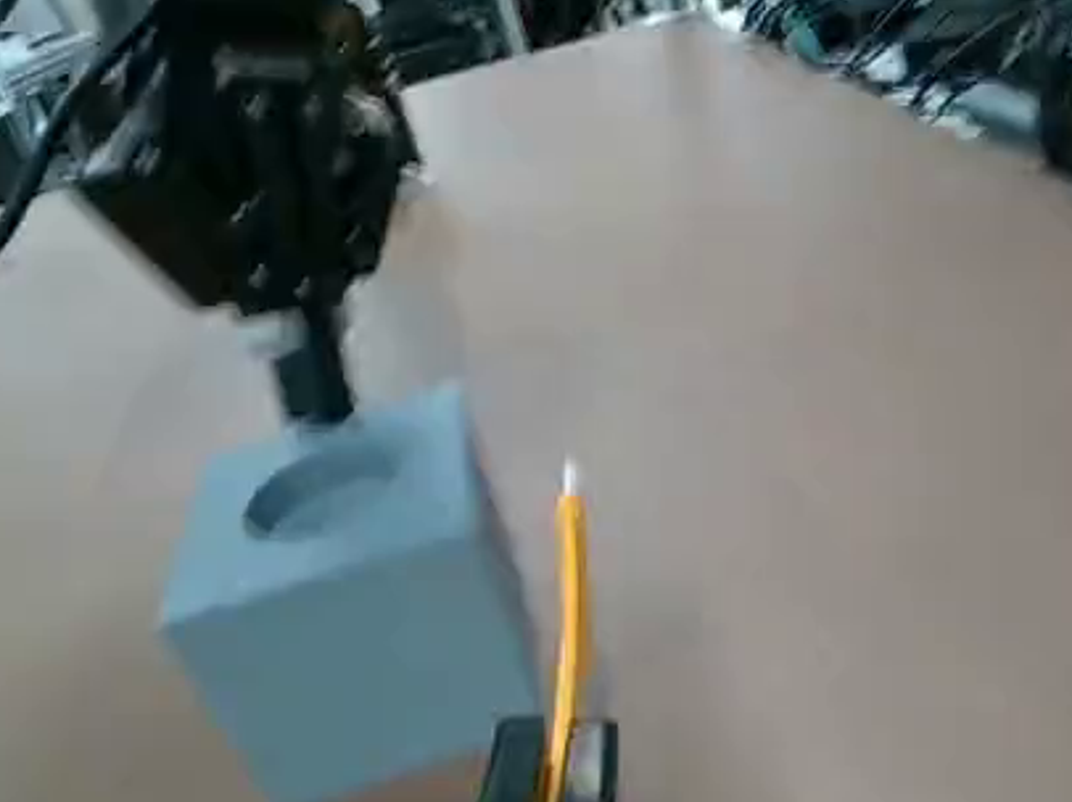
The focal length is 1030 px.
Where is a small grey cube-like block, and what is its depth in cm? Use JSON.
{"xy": [344, 621], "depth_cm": 27.7}
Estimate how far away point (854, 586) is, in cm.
33.8
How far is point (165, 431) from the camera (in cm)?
58.0
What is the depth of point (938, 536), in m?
0.351
